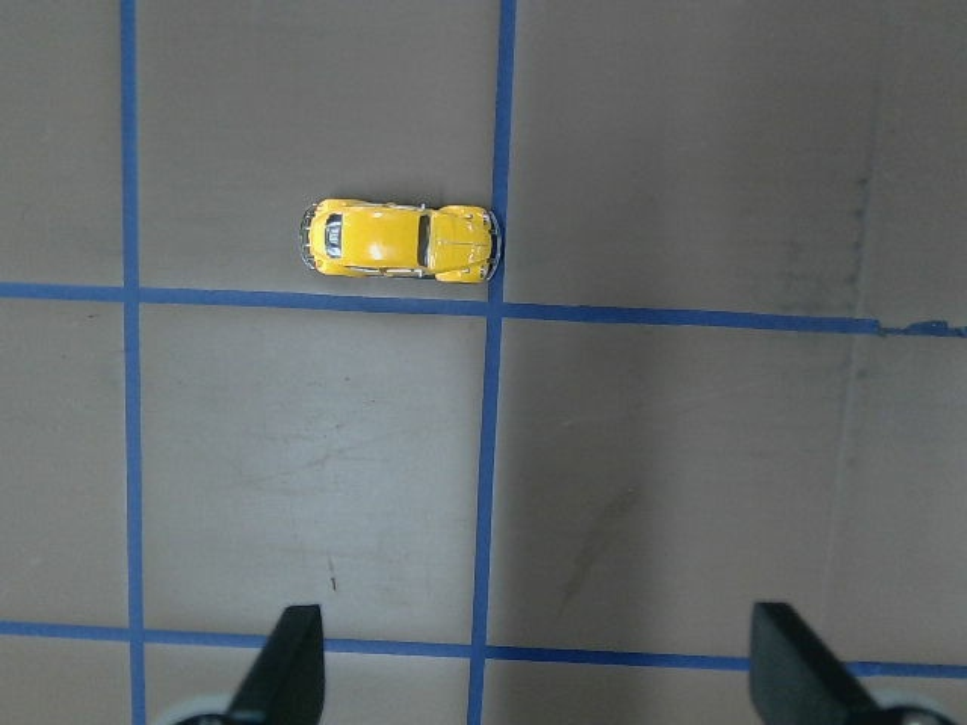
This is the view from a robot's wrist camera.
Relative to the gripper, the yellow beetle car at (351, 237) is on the left.
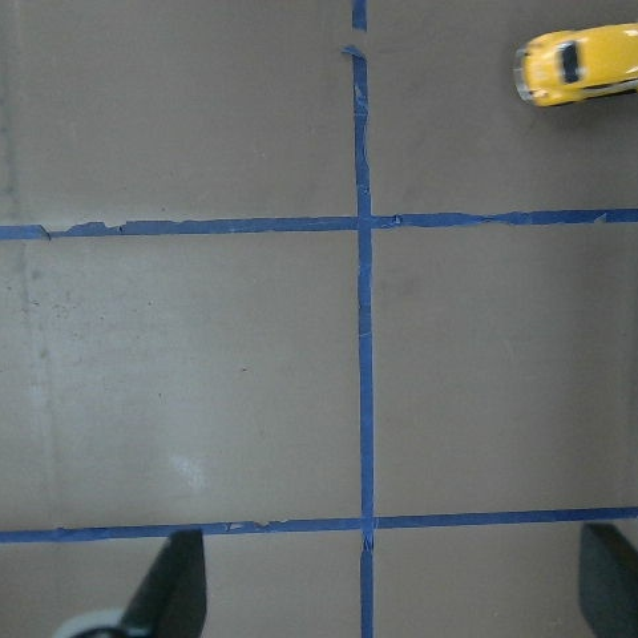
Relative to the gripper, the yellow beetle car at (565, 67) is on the right.
